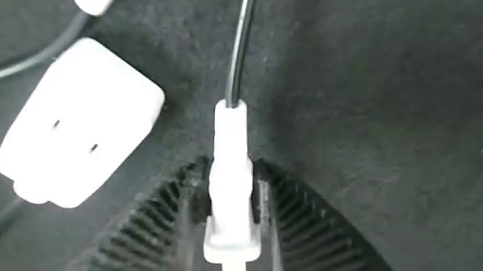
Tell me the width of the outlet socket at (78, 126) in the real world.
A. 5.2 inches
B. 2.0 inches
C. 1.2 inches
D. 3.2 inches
C

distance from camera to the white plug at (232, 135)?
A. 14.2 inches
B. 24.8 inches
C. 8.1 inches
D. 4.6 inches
D

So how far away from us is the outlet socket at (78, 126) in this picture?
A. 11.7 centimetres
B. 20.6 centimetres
A

